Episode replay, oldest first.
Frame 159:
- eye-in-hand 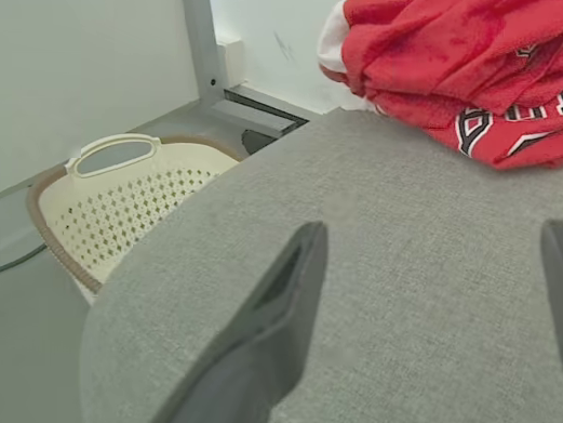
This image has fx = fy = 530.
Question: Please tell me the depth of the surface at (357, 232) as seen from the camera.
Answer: 29.0 cm from the camera.

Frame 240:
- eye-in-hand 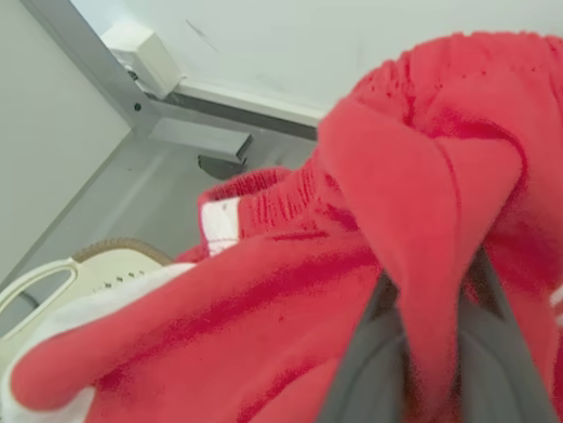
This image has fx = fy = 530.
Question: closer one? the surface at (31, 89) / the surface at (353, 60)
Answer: That's the surface at (353, 60).

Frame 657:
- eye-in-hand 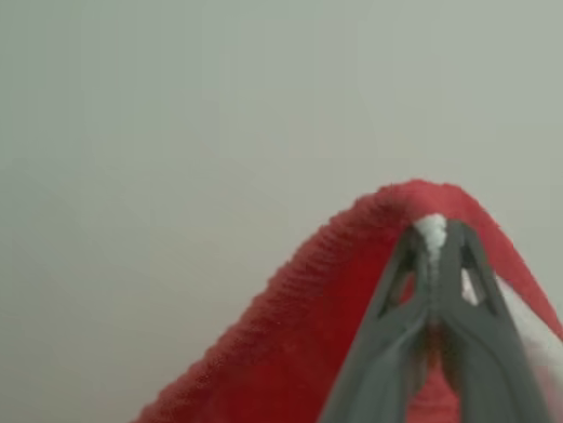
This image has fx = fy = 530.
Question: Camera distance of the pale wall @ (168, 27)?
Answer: Roughly 25.0 cm from the viewpoint.

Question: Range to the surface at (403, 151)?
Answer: The depth is 26.8 cm.

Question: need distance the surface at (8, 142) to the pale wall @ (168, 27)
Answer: My estimate is 8.7 cm.

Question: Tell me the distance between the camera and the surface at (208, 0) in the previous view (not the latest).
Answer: The camera is 67.5 cm from the surface at (208, 0) in the previous view (not the latest).

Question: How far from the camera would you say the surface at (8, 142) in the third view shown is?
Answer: Somewhere near 26.9 cm.

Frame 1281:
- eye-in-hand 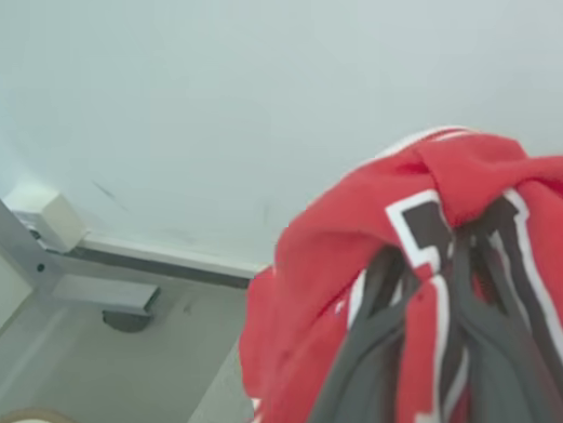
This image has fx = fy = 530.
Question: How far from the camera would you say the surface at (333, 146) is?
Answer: Around 57.5 cm.

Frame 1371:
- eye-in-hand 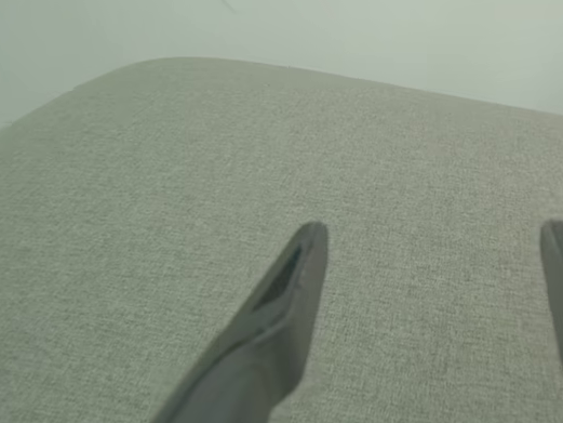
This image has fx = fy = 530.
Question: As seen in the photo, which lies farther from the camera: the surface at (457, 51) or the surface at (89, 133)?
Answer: The surface at (457, 51) lies farther out.

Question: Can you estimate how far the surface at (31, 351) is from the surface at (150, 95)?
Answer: roughly 26.0 cm

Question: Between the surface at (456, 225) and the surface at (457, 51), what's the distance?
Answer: About 40.6 cm apart.

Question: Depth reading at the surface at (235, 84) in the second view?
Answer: It's about 79.2 cm away.

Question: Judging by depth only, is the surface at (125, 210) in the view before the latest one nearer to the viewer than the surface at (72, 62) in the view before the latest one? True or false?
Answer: False.

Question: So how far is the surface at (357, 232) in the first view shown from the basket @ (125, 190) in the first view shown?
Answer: Estimated: 56.9 cm.

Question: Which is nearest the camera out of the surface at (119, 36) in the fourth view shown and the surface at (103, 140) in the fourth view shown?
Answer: Looks like the surface at (119, 36) in the fourth view shown.

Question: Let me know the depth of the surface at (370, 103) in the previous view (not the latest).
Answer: Around 51.5 cm.

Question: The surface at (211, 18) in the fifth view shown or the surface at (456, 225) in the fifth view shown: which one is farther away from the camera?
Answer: The surface at (211, 18) in the fifth view shown.

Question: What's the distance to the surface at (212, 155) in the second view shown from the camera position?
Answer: Close to 85.4 cm.

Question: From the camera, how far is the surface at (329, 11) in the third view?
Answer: Estimated at 24.4 cm.

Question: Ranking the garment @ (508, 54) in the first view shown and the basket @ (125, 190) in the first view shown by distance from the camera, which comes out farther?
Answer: The basket is more distant.

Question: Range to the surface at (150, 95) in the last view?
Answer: It's about 45.8 cm away.

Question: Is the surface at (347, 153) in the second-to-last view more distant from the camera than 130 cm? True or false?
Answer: False.

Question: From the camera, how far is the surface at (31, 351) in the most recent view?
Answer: Close to 24.5 cm.

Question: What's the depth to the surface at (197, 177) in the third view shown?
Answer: 28.1 cm, roughly.

